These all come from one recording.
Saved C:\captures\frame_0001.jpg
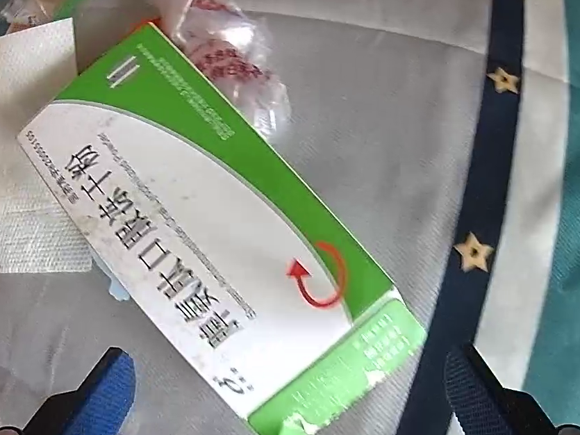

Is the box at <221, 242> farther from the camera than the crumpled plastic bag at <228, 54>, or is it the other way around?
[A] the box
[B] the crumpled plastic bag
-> [B] the crumpled plastic bag
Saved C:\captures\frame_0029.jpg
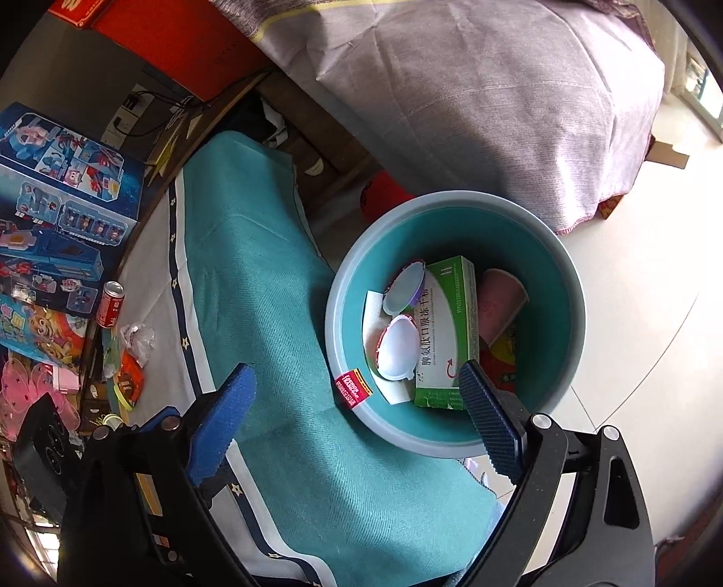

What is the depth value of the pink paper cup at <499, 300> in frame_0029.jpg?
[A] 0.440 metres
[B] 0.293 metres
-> [B] 0.293 metres
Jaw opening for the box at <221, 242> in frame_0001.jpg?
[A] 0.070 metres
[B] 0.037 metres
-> [A] 0.070 metres
